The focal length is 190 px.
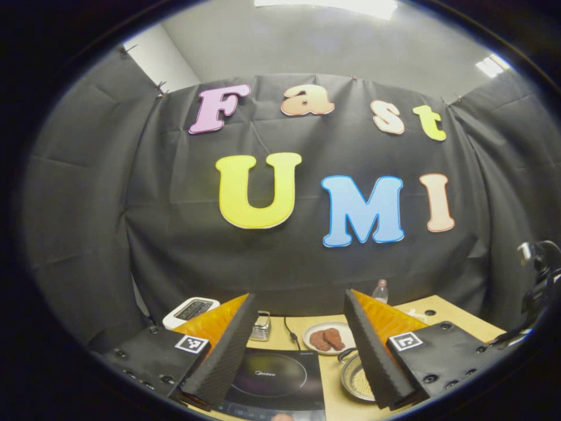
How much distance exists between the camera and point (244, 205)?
74.9cm

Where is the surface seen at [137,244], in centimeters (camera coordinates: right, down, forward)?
(-72.8, 18.3, 71.8)

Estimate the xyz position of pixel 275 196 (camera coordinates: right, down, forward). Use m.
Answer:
(-0.020, -0.065, 0.747)

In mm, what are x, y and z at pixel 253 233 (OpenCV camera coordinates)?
(-110, 107, 754)

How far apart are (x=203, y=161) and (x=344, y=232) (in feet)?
2.35

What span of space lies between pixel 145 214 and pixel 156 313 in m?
0.62

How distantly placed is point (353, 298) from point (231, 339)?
9.4cm

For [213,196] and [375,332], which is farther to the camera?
[213,196]

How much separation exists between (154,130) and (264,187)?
30.02 inches

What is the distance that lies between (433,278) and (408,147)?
0.78 metres

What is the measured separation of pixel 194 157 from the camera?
0.77 metres

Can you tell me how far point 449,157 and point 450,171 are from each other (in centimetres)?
9.7

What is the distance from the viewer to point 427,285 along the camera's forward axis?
0.67 metres

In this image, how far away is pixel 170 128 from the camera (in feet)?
2.57

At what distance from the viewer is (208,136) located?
779 millimetres

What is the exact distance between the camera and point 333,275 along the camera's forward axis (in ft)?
2.41

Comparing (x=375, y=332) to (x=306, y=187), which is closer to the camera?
(x=375, y=332)

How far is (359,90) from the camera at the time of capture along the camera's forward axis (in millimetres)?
739

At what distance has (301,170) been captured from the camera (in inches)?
29.76

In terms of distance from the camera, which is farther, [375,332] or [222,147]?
[222,147]

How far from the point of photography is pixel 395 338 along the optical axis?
0.174 ft
